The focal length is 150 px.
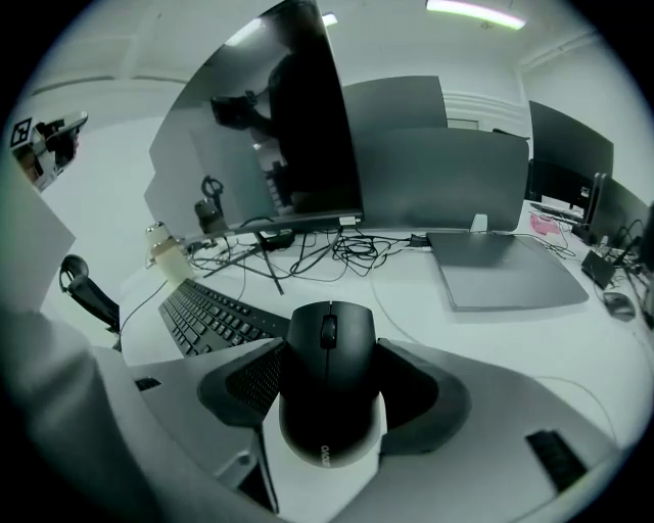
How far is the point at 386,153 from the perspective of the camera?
2.691 ft

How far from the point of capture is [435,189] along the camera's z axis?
849mm

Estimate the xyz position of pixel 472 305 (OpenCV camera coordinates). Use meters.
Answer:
(0.522, 0.161, 0.439)

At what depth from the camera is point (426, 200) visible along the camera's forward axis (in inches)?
35.81

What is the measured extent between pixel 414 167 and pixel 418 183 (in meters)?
0.109

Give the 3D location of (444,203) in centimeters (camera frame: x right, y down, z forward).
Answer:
(77.2, -39.9, 88.0)

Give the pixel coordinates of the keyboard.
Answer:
(216,318)

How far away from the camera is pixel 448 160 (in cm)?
72.2

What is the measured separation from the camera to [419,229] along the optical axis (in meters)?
1.022

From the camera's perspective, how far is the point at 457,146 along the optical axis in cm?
65.1

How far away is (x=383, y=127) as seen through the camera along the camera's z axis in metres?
0.732

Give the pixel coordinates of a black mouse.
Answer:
[327,383]

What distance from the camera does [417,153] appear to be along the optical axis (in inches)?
30.08

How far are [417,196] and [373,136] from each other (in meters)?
0.482
